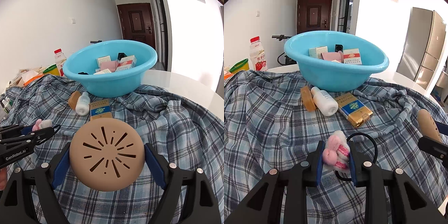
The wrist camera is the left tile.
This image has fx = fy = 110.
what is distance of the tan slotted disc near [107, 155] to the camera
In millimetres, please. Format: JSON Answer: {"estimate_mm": 95}
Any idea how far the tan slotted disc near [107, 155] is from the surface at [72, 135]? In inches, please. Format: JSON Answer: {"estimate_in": 6.0}
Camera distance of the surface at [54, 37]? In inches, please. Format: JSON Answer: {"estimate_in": 31.4}
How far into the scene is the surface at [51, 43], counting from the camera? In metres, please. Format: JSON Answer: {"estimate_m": 0.800}
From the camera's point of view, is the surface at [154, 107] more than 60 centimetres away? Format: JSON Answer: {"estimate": false}
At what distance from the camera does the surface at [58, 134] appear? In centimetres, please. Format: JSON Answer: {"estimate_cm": 24.9}
